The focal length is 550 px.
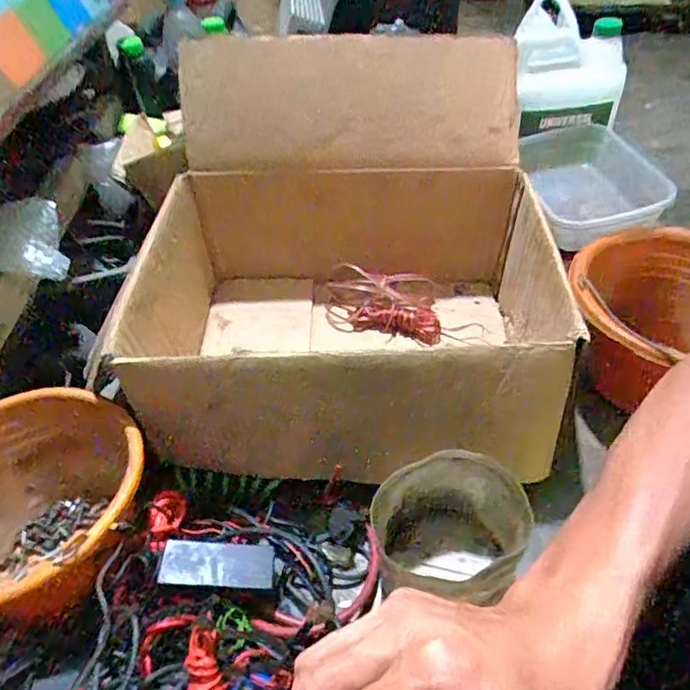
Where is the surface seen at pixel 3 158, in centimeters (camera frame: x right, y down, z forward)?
(-42.1, -23.0, 68.3)

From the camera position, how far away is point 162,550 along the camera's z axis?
22.82 inches

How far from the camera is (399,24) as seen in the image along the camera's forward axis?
833 millimetres

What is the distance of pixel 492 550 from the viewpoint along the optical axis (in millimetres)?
633

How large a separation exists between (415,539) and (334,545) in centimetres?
9.4

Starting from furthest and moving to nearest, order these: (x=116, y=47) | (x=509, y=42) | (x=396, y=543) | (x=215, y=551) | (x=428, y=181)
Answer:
(x=116, y=47) > (x=428, y=181) > (x=509, y=42) > (x=396, y=543) > (x=215, y=551)

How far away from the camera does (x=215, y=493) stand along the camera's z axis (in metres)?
0.64

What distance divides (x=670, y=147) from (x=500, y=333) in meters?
0.65

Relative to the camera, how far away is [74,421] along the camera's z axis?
702 millimetres

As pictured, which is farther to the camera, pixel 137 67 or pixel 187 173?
pixel 137 67

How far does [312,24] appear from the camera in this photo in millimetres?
946

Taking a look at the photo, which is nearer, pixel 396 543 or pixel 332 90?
pixel 396 543

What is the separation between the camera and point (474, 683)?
194 millimetres

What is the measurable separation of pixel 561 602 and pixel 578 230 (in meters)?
0.59

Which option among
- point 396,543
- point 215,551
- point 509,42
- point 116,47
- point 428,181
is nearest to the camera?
point 215,551

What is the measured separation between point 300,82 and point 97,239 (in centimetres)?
40.6

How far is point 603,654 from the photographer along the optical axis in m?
0.23

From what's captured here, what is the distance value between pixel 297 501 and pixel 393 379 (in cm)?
19.2

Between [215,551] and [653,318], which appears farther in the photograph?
[653,318]

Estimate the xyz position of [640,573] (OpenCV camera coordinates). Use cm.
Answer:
(13.8, 10.7, 25.9)

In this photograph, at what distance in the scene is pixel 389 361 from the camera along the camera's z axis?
56.4cm

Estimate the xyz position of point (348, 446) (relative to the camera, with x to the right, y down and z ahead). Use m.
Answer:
(0.004, 0.114, 0.623)

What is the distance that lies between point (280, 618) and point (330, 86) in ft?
2.25
